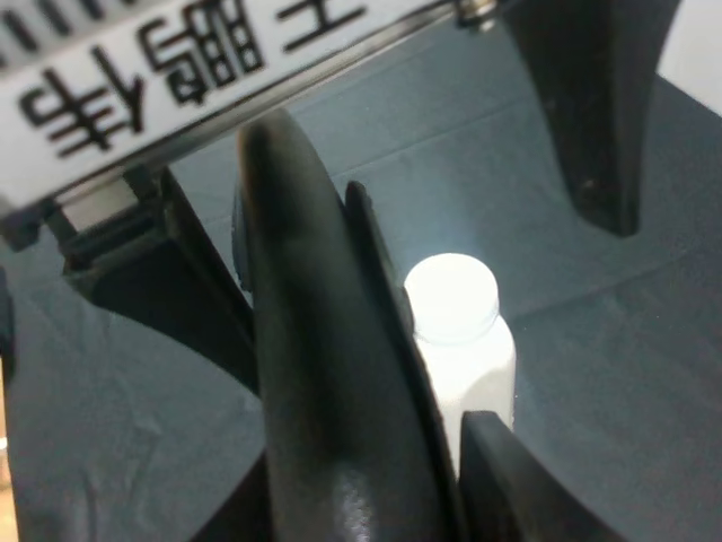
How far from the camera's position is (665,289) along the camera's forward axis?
0.47 m

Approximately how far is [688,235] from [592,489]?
22.1 centimetres

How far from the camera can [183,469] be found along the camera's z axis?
41.1 cm

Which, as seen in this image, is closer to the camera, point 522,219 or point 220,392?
point 220,392

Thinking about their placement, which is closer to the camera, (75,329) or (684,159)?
(75,329)

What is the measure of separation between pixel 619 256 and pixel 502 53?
286mm

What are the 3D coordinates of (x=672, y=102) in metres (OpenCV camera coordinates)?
(0.275, -0.151, 0.616)

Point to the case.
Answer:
(327, 395)

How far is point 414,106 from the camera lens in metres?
0.64

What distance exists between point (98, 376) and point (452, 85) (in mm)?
409

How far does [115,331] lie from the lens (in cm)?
48.6

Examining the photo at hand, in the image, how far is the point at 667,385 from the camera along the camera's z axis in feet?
1.39

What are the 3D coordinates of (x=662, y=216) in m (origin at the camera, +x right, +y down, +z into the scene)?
(0.225, -0.042, 0.521)

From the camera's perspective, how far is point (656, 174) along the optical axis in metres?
0.55

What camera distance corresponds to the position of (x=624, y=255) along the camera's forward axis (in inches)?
19.54

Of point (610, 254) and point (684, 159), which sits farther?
point (684, 159)

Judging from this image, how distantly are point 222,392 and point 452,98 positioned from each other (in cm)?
35.6

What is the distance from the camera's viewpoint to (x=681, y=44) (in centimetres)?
65.0
